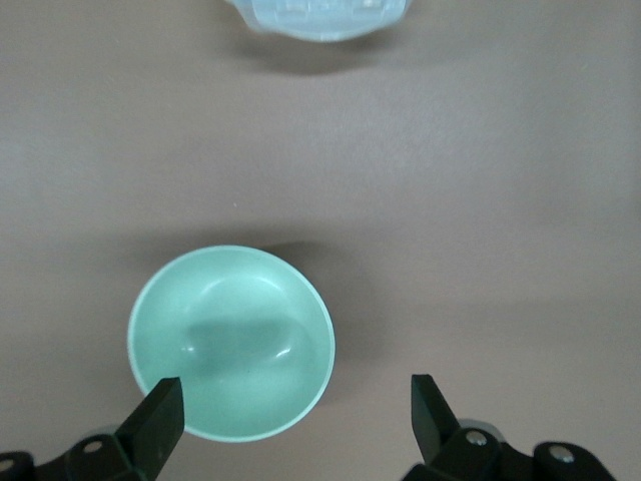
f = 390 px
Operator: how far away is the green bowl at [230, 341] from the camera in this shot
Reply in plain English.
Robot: About 29.9 cm.
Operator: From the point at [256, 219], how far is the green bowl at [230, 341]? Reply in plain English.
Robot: 9.6 cm
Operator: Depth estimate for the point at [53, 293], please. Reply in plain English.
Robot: 29.9 cm from the camera.
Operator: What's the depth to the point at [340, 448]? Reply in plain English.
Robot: Depth: 31.5 cm.
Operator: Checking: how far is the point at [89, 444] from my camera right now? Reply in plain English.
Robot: It's roughly 10.3 cm from the lens.
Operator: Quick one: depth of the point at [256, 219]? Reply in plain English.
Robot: It's 29.1 cm away.
